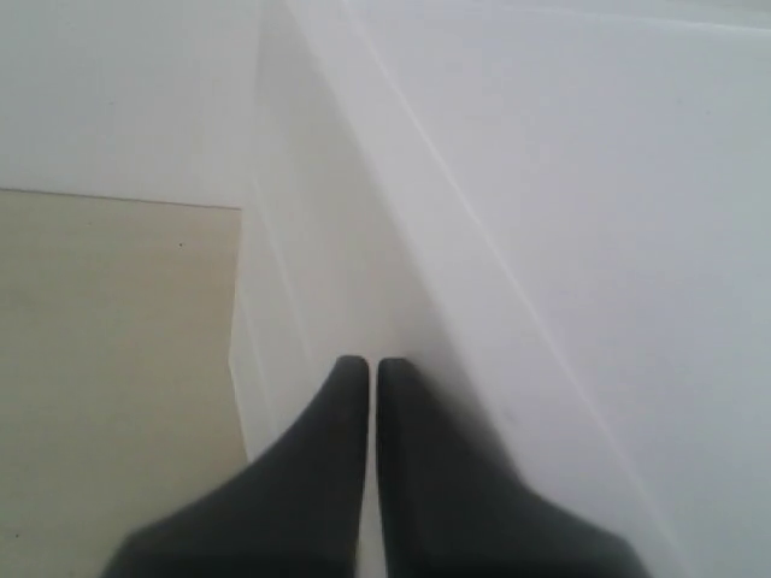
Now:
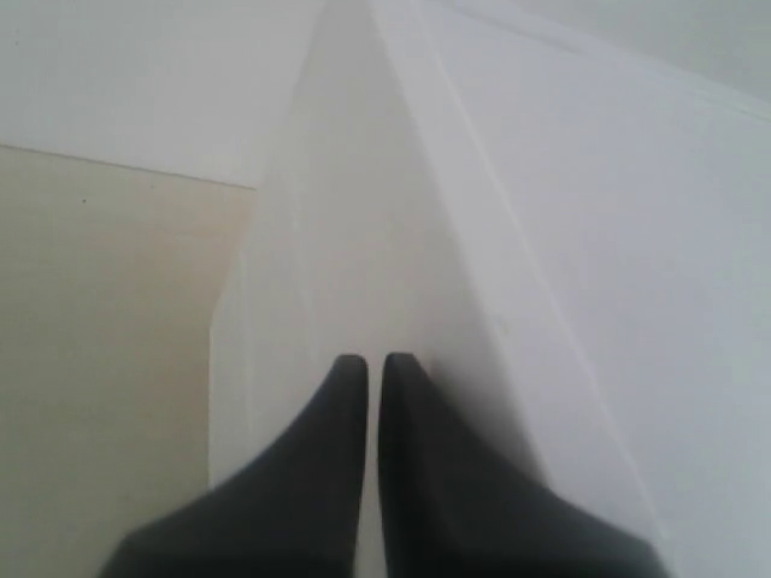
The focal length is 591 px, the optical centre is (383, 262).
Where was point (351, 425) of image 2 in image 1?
on the gripper
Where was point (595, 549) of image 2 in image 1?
on the gripper
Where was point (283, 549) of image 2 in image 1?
on the gripper
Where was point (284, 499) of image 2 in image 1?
on the gripper
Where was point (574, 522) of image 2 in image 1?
on the gripper
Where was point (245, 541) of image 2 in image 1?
on the gripper
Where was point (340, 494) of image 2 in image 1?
on the gripper
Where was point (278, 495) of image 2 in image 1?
on the gripper
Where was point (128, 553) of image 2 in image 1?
on the gripper
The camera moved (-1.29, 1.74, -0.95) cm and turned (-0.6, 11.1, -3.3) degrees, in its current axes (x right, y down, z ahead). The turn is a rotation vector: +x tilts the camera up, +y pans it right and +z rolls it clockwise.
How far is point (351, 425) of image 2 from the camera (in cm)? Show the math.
In image 1: it moves with the camera, so can't triangulate
Depth by eye ~ 8.9 cm
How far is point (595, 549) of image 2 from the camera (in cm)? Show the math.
In image 1: it moves with the camera, so can't triangulate
Depth by eye ~ 5.4 cm
